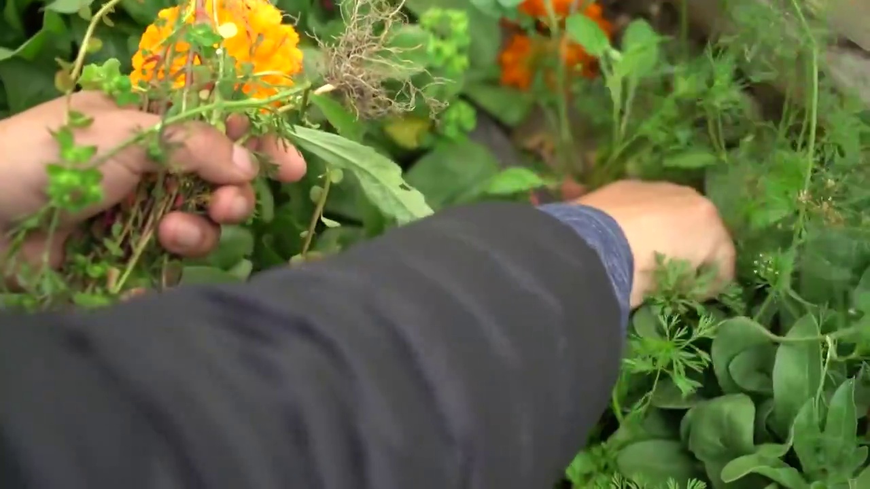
Taking the green stem at pixel (317,215) as the closer one, how much farther is the point at (703,219)? Give it in meters. Return JSON. Answer: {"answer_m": 0.115}
How far away does the blue denim cuff sit from the point where this was shot? Give it in meters. Return JSON. Answer: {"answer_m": 0.720}
Calculate the distance from the point at (707,238) to the blue denim cuff at pixel (603,245). Give it in meters. Return JSON. Answer: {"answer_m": 0.120}
The broad green leaf at pixel (367,173) and the point at (707,238): which is further from the camera? Return JSON. Answer: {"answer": "point at (707,238)"}
What's the camera's distance to the point at (446,356)? Give it in meters. Return JSON. Answer: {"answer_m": 0.534}
How much distance separates the camera from the point at (18,80)? Give it in meters. Return JSON. Answer: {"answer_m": 0.740}
